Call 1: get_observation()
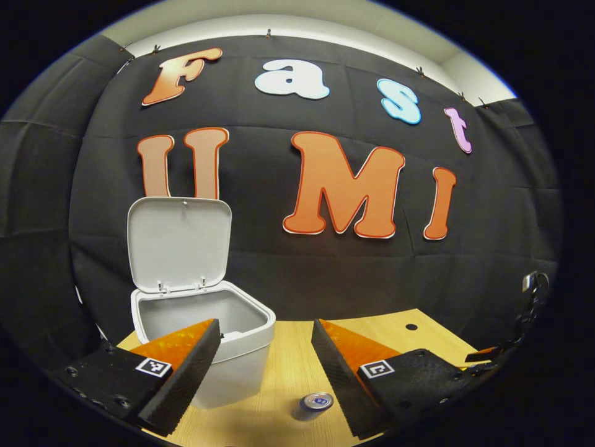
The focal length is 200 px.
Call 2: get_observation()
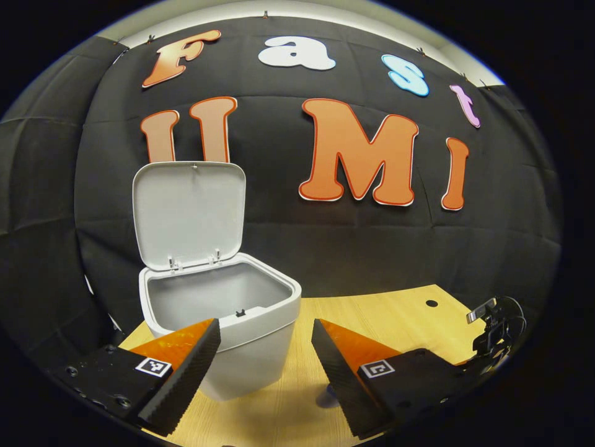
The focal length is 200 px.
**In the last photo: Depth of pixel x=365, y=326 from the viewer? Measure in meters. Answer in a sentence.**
The camera sees pixel x=365, y=326 at a depth of 0.527 meters.

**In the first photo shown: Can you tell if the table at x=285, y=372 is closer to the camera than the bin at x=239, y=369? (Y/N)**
N

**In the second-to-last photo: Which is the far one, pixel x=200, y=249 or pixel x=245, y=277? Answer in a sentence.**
Depth comparison of pixel x=200, y=249 and pixel x=245, y=277: the farther is pixel x=245, y=277.

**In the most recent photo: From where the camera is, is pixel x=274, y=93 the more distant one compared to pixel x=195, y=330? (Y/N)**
Y

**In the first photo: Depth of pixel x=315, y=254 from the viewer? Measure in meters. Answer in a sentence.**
From the lens, pixel x=315, y=254 is about 0.590 meters away.

